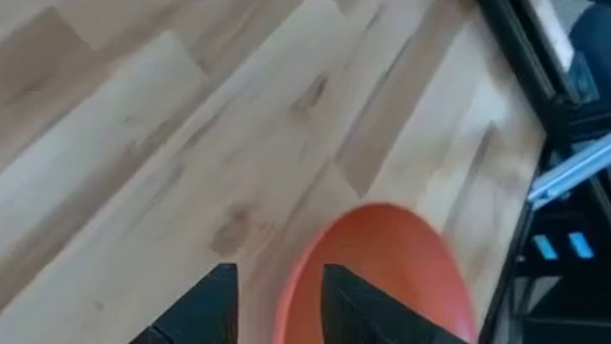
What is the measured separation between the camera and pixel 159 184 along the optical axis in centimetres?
26.2

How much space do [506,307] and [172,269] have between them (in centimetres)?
37.3

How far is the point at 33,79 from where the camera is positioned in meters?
0.23

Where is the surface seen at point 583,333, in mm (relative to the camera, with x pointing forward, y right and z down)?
(2104, 1104, 651)

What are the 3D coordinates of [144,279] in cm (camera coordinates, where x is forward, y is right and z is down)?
(24.6, -8.3, 5.5)

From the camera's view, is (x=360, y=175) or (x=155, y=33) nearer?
(x=155, y=33)

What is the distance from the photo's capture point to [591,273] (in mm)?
746

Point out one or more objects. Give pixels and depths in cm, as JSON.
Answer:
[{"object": "orange plate", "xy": [400, 258], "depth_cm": 37.7}]

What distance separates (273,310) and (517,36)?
1.453ft

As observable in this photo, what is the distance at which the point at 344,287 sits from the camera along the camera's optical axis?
9.3 cm

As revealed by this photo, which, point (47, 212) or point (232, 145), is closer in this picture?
point (47, 212)

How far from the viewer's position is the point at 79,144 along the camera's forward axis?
0.23 metres

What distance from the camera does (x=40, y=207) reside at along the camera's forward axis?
217mm

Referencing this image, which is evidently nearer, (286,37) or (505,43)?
(286,37)

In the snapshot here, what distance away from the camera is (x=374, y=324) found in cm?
7.8

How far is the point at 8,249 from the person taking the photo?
0.20 m

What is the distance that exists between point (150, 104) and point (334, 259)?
0.16 m

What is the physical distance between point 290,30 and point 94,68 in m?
0.15
